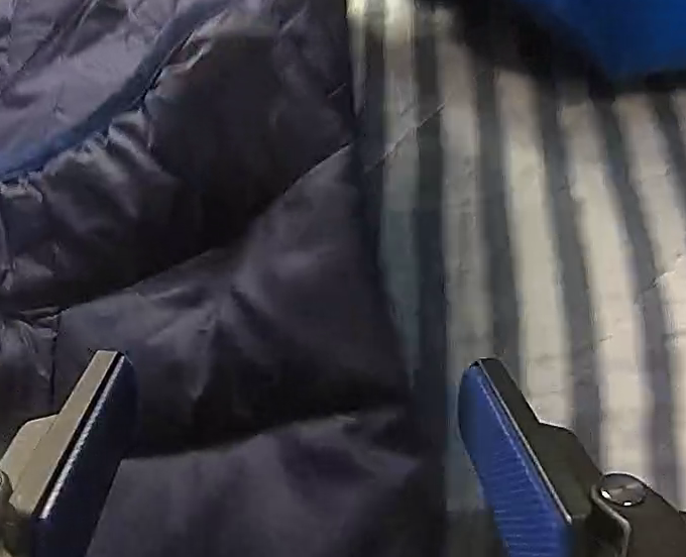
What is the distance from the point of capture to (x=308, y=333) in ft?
0.55

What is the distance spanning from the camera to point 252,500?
0.15 metres

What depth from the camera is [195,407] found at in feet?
0.57

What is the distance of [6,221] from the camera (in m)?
0.21

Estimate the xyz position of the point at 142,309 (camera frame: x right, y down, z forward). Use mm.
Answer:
(-64, 11, 196)

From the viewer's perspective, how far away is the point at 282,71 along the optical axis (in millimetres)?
188

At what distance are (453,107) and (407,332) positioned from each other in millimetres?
80

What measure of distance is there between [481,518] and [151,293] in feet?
0.41

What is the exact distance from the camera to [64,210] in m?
0.20

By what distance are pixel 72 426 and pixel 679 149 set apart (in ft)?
0.59

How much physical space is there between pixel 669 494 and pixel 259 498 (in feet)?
0.34

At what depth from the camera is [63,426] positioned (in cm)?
9.1

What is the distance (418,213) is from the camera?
0.641ft

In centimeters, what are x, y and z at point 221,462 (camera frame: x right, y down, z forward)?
(-3.2, 5.0, 16.2)

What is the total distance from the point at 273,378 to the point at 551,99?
12.7cm

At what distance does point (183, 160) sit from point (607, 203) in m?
0.13

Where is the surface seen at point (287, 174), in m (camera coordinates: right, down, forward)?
(-0.018, -0.033, 0.195)

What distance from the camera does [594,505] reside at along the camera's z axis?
0.253 feet
